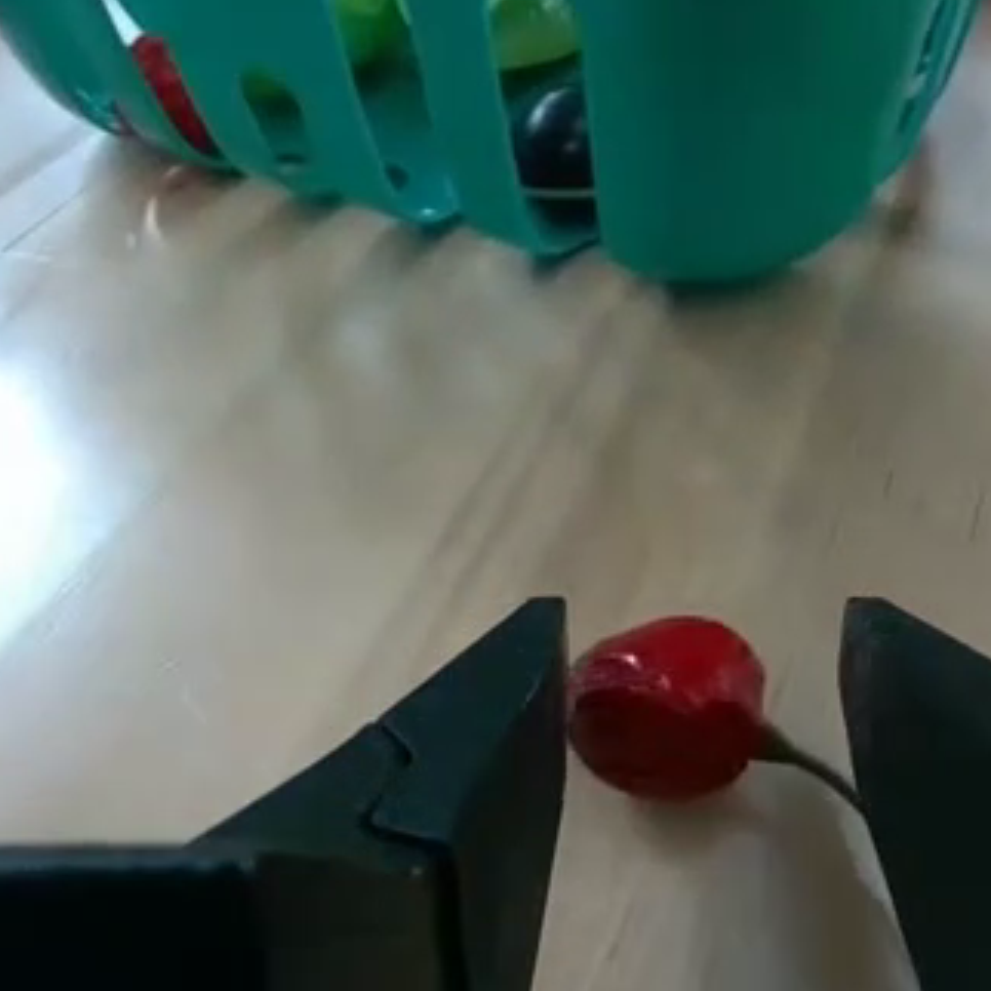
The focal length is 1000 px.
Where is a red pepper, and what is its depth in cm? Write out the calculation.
Pixel: (663, 703)
Edges: (713, 791), (721, 622)
Size in the image = sqrt((721 - 713)**2 + (791 - 622)**2) = 169 px
Real size ~ 1.9 cm
Depth = focal length * real size / size in the image = 1000 * 1.9 / 169 = 11.2 cm
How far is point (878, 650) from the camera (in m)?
0.093
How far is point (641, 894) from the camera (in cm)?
11.0
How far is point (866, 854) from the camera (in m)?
0.112
